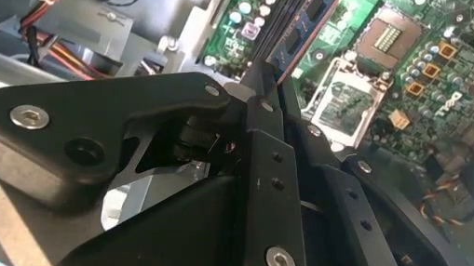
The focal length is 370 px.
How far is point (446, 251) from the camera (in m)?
0.089
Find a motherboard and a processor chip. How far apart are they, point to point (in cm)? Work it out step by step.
Motherboard: pixel (428, 45), depth ≈ 27.8 cm
Processor chip: pixel (391, 33), depth ≈ 27.4 cm
Offset across the image ≈ 3.1 cm
Depth offset = 27.8 − 27.4 = 0.4 cm
Total distance = √(offset across the image² + depth offset²) = √(3.1² + 0.4²) = 3.1 cm
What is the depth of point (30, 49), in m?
0.222
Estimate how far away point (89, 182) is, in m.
0.065
